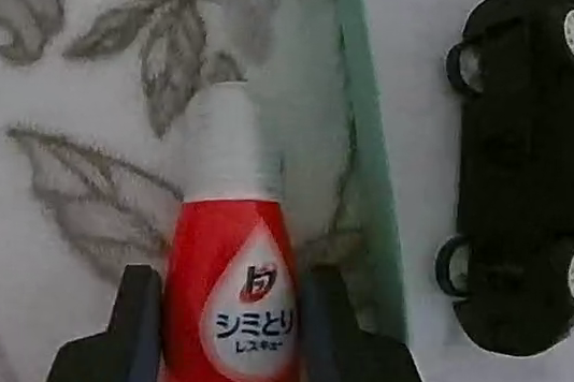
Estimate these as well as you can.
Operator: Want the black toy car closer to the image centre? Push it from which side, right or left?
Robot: Right.
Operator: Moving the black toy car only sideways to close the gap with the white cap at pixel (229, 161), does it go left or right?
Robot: Left.
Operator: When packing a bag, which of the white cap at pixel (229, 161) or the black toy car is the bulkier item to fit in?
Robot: The black toy car.
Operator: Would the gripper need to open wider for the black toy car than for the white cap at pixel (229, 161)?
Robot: Yes.
